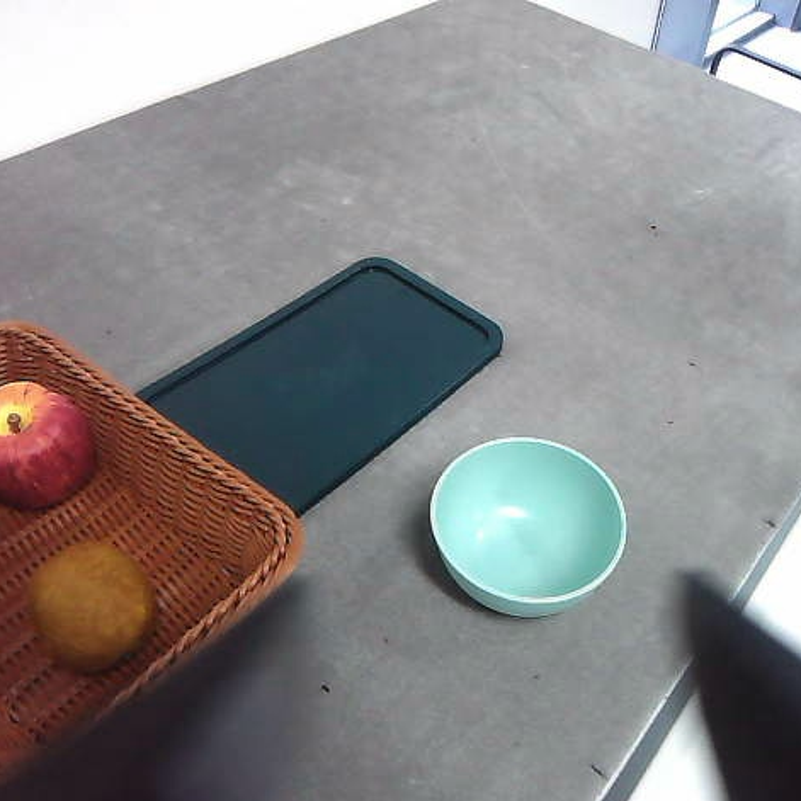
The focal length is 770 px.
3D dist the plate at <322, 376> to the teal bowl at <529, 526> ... 20.9 centimetres.
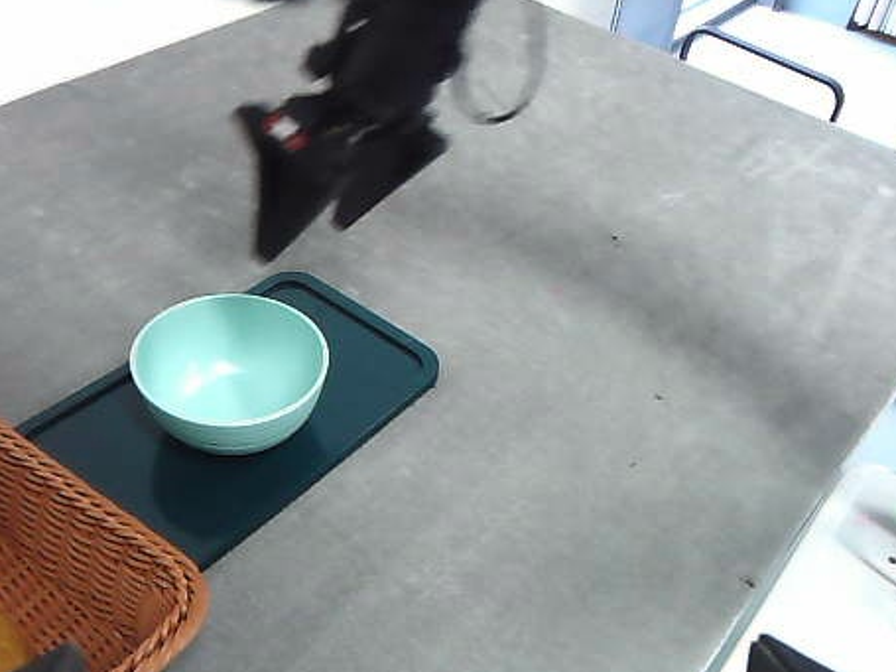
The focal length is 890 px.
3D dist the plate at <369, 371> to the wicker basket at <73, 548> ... 24.9 centimetres.
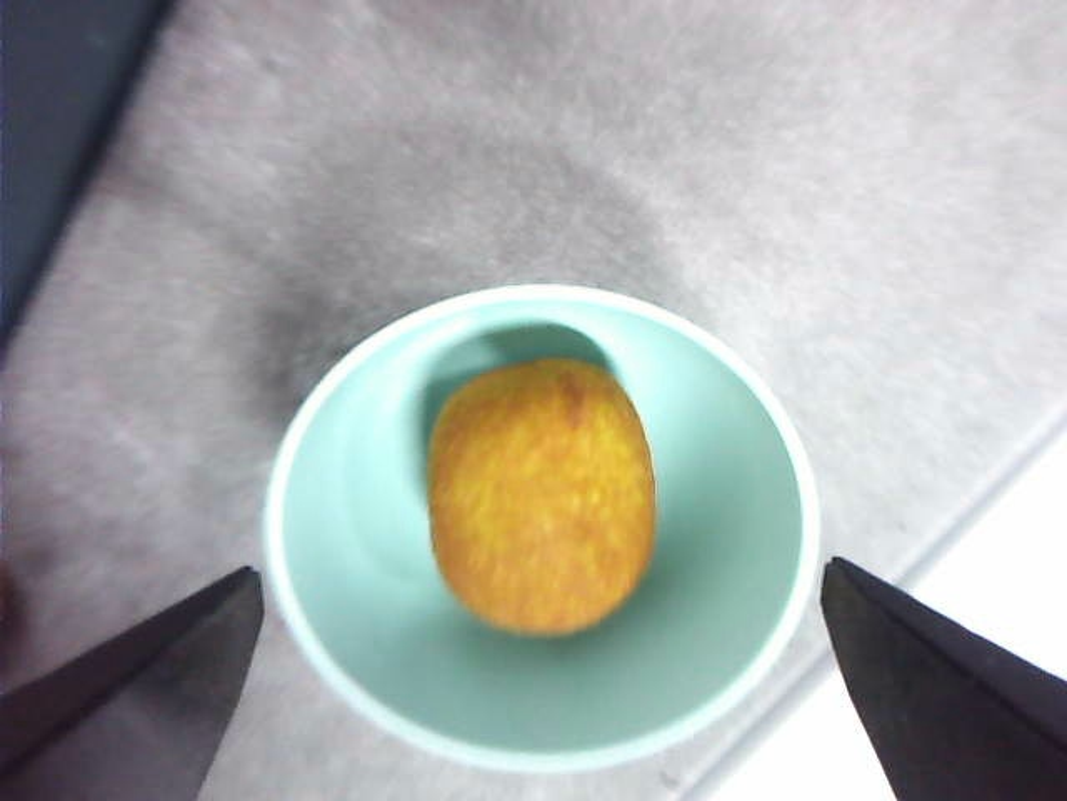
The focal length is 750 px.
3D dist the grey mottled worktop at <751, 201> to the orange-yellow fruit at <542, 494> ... 9.4 centimetres.
